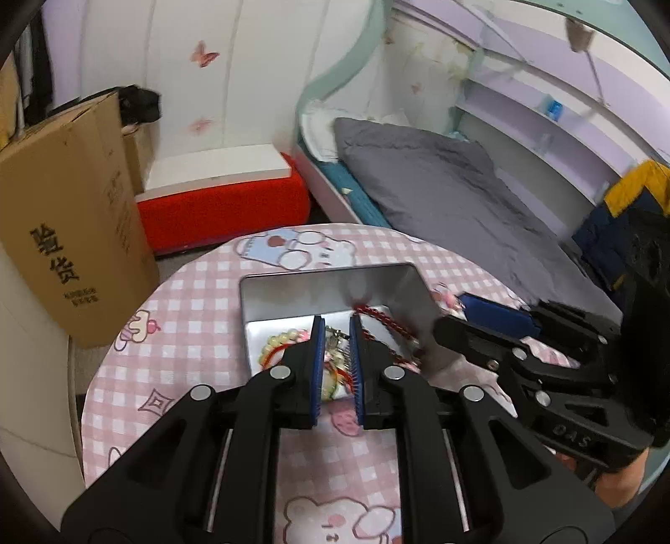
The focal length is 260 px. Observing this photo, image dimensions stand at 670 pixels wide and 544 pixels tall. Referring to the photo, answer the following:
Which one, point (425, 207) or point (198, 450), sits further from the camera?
point (425, 207)

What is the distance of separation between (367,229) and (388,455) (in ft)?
0.862

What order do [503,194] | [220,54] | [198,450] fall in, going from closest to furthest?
1. [198,450]
2. [220,54]
3. [503,194]

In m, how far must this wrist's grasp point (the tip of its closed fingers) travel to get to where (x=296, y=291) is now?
0.073

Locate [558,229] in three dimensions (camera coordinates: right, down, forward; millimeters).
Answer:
(1289, -161, 1089)

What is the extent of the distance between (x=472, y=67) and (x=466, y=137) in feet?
1.817

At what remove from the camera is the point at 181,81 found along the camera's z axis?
77.8 cm

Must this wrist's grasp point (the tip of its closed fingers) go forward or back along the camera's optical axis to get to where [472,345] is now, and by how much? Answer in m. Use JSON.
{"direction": "back", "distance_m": 0.027}

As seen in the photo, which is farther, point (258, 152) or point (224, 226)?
point (258, 152)

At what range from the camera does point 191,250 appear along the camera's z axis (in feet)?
3.631

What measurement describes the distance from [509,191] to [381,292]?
144.9 cm

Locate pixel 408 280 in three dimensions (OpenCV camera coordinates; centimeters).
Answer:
(6.3, 2.1, 22.2)

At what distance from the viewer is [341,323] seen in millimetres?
233

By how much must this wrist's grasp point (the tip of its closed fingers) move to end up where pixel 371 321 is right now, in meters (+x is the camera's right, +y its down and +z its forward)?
(0.034, 0.027, 0.111)

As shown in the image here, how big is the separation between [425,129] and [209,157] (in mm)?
1373

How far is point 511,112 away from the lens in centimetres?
114.9

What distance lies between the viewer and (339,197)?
97.0 cm

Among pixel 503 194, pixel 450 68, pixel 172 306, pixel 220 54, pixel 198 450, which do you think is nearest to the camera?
pixel 198 450

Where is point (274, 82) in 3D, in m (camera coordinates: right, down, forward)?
(-0.291, -0.825, 0.996)

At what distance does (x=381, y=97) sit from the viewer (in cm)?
127.5

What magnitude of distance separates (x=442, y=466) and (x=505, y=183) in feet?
5.732

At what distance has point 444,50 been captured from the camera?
112.8 cm

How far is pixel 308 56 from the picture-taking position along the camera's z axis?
0.952 meters

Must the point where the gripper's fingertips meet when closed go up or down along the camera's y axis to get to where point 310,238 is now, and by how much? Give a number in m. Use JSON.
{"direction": "up", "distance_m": 0.057}

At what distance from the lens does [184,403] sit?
5.8 centimetres

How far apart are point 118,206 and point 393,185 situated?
91.0 cm

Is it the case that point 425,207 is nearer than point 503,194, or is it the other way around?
point 425,207
